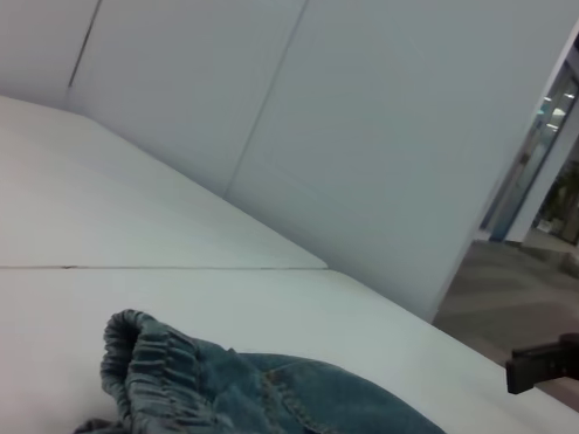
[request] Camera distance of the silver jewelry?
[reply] not in frame
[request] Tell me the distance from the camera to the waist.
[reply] 34.2 cm
